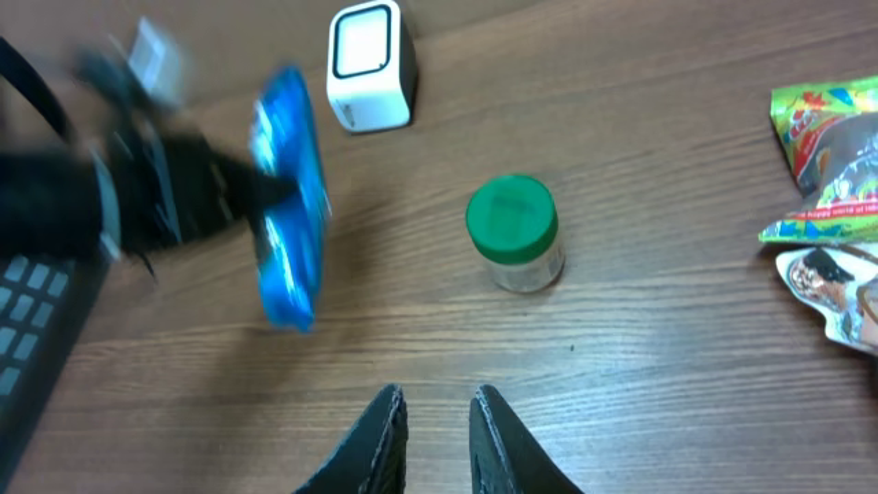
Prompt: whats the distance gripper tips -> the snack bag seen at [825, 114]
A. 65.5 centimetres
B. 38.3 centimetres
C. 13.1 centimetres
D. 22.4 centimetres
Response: B

